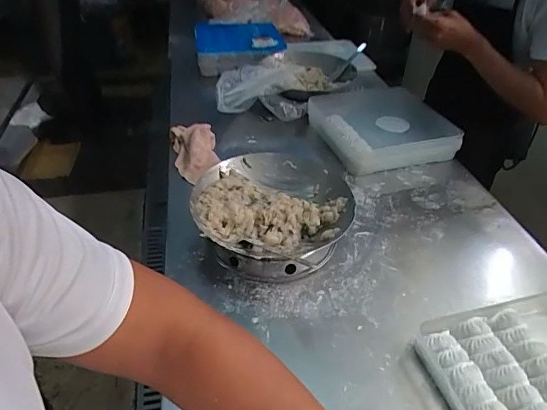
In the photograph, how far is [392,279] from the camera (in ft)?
2.407

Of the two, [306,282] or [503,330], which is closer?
[503,330]

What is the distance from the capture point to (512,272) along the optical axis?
0.743 m

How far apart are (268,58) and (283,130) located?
33.5 centimetres

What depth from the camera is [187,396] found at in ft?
1.232

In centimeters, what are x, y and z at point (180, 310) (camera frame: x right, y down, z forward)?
(-8.1, 9.2, 36.6)

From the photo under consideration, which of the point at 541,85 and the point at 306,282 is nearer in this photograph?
the point at 306,282

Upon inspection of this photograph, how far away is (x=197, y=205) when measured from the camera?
0.757 meters

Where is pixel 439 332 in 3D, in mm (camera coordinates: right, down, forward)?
(243, 188, 615)

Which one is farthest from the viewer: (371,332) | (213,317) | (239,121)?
(239,121)

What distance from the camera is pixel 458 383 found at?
0.555 meters

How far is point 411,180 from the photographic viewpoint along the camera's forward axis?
975mm

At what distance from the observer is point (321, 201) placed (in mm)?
833

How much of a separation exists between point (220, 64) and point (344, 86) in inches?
16.60

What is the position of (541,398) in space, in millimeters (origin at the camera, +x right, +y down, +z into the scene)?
(349, 251, 545)

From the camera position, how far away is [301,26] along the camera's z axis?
2.061 metres

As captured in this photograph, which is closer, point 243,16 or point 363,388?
point 363,388

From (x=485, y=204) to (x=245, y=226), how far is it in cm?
52.6

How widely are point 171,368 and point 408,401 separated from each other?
1.198 ft

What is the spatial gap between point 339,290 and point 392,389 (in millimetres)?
182

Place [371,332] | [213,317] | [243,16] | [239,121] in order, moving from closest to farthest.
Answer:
[213,317], [371,332], [239,121], [243,16]

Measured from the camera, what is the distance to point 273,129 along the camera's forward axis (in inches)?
48.88

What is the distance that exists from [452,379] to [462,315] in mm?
111
